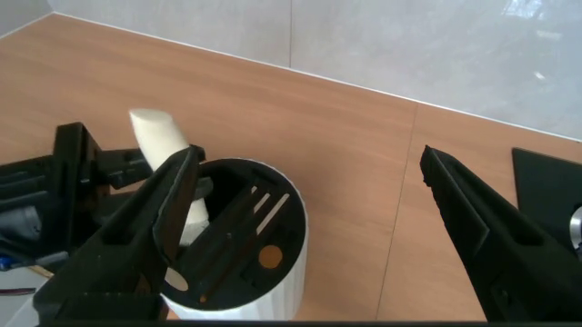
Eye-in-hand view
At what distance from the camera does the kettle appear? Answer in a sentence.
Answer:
I can't see the kettle here.
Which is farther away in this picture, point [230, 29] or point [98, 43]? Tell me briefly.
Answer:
point [98, 43]
